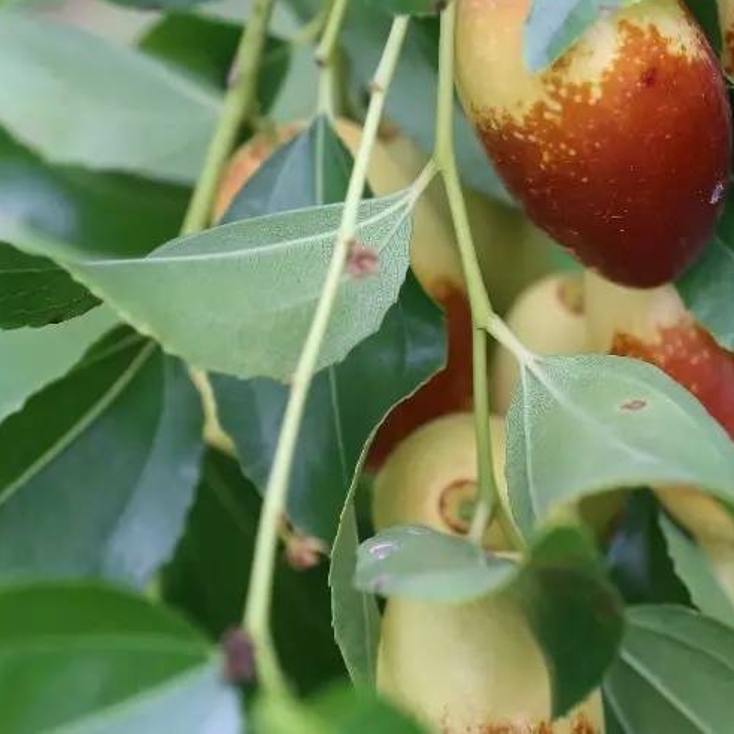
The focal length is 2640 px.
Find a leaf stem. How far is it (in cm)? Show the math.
Position in the image: (306, 382)
Edge pixels: (260, 681), (403, 17)
Span in pixels = sqrt((403 - 260)**2 + (681 - 17)**2) = 679 px
True span ~ 6.0 cm
Depth = focal length * true span / span in pixels = 2640 * 6.0 / 679 = 23.3 cm
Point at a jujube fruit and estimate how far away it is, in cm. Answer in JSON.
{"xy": [600, 120], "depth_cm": 24.8}
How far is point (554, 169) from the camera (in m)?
0.251
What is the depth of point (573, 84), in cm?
24.8
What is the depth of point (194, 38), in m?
0.343
